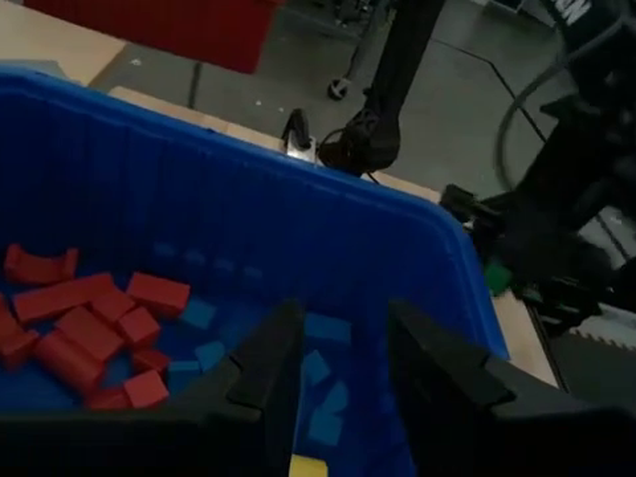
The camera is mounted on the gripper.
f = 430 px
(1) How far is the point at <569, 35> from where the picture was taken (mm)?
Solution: 378
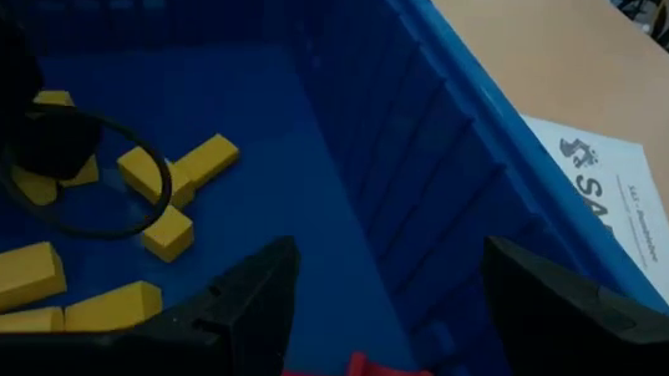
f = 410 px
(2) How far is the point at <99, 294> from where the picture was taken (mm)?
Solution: 314
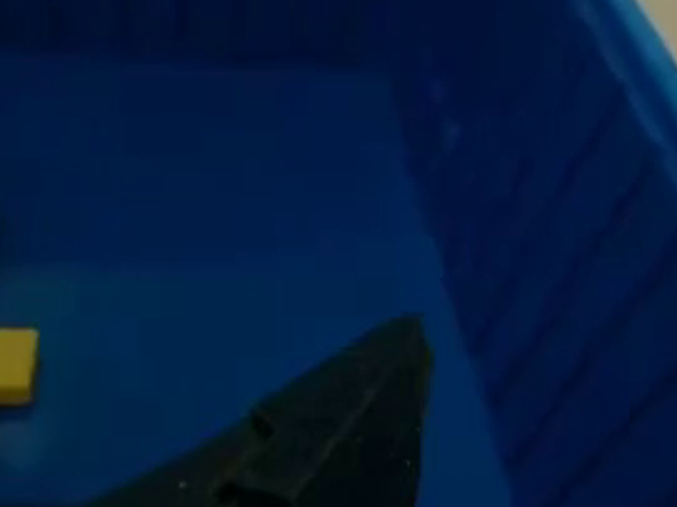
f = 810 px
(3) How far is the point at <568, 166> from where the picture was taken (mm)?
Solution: 323
